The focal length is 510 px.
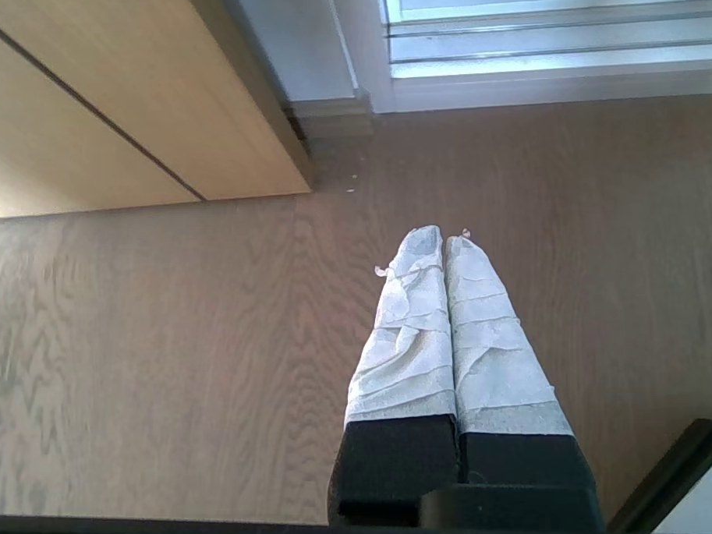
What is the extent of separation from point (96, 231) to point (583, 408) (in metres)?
0.737

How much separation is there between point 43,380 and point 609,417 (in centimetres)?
77.5

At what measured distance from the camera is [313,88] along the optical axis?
692 mm

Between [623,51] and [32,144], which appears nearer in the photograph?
[32,144]

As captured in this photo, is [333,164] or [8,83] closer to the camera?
[8,83]

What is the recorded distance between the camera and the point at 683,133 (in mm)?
701

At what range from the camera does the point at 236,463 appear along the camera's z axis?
0.681m

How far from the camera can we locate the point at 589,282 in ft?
2.194

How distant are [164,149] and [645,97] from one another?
66.6 centimetres

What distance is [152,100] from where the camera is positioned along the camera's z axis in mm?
507

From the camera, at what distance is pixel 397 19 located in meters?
0.733

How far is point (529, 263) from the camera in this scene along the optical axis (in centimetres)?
68.7

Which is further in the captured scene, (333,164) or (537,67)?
(333,164)

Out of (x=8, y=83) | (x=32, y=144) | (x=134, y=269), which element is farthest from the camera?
(x=134, y=269)

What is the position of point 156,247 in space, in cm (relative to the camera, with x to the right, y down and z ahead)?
(-29.3, -2.9, 77.4)

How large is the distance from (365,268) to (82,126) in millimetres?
374

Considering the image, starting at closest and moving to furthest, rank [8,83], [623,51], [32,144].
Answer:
[8,83], [32,144], [623,51]

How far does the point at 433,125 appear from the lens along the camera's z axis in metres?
0.764

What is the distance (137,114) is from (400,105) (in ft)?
1.240

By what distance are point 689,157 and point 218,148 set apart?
0.637 metres

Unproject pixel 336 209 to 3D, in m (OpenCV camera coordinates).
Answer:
(-0.027, -0.084, 0.749)

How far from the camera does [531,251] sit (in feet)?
2.268

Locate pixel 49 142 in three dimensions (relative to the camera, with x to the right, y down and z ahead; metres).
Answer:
(-0.335, -0.137, 0.582)
